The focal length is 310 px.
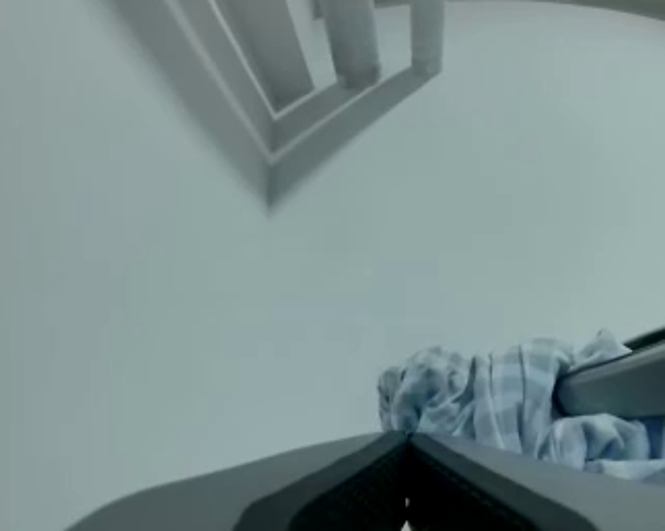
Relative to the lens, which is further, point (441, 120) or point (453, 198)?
point (441, 120)

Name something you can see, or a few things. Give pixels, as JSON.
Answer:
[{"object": "cloth", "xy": [488, 394]}]

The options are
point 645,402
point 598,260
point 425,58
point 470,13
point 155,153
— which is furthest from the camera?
point 470,13

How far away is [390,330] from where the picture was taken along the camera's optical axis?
61.9 cm

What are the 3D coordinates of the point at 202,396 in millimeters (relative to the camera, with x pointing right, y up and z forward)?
(-198, -189, 440)

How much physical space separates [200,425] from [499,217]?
70.6 centimetres

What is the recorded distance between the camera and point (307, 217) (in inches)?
30.84

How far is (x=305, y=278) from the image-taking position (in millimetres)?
721

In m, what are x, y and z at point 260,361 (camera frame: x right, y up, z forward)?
(-0.152, -0.193, 0.628)

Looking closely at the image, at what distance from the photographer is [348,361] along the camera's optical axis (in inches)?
24.39

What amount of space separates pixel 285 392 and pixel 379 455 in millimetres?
595

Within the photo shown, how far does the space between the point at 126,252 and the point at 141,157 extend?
0.455 feet

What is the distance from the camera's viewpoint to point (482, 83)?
0.82 m

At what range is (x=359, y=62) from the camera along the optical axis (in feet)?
2.79

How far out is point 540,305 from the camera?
0.54m

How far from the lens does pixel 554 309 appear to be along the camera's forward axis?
531 mm

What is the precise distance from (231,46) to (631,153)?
1.11 m

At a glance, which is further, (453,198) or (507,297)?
(453,198)
